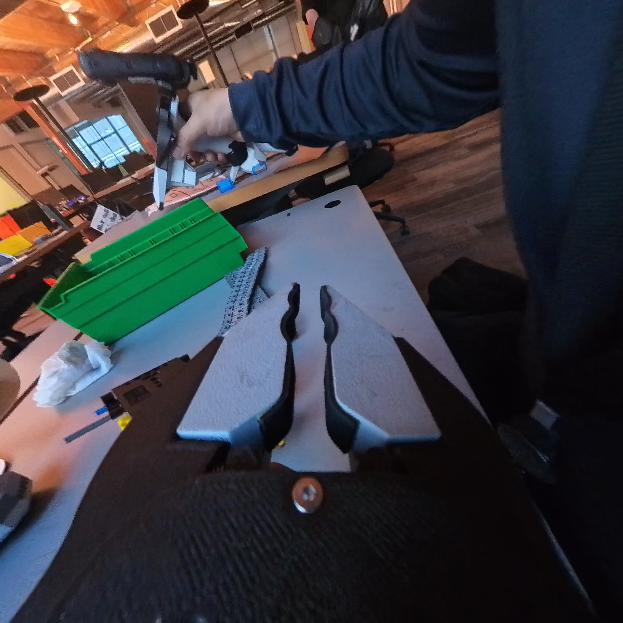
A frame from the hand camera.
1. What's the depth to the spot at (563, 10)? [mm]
113
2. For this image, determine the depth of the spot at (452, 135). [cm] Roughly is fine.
264
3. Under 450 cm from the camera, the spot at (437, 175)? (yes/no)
Yes
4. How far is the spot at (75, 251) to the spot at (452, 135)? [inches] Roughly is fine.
136
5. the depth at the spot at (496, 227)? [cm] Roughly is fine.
139
